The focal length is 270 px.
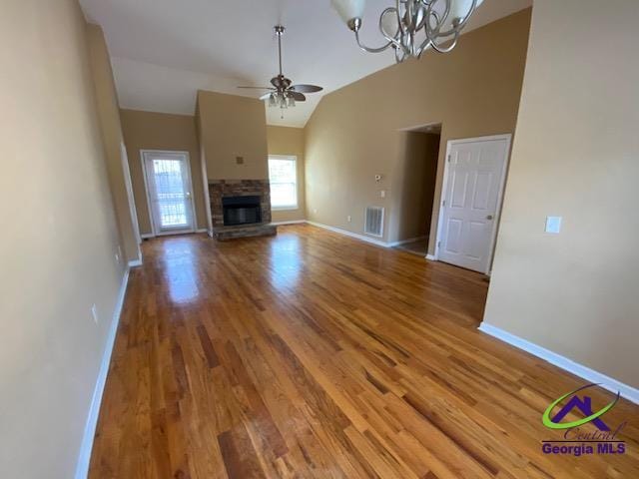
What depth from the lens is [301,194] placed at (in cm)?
826

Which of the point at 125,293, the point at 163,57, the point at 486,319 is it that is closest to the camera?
the point at 486,319

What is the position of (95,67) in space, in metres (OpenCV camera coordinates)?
(-2.99, -2.30, 3.54)

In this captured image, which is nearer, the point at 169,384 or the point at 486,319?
the point at 169,384

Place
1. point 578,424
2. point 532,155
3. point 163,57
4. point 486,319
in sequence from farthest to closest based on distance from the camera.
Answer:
point 163,57 → point 486,319 → point 532,155 → point 578,424

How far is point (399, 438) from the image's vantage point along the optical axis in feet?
4.89

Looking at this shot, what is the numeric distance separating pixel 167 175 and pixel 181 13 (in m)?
3.90

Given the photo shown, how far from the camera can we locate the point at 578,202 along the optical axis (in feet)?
6.08

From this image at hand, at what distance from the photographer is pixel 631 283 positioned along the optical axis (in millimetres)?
1714

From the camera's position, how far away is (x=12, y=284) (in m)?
0.99

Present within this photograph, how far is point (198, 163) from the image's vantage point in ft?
22.2

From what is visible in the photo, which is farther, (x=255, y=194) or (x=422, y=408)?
(x=255, y=194)

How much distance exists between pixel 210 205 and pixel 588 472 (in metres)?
6.51

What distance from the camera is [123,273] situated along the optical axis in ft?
12.0

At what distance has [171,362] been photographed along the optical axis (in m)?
2.09

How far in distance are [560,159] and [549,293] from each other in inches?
40.3

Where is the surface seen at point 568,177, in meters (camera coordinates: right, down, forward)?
(1.76, -0.44, 1.88)

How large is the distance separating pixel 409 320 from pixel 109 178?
428 centimetres

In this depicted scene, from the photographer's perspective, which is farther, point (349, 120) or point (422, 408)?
point (349, 120)

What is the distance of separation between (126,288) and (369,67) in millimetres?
5413

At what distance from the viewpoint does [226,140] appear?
19.7ft

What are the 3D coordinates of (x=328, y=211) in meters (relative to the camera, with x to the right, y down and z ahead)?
(0.26, -0.77, 7.16)

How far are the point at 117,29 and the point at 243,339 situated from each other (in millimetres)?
4718
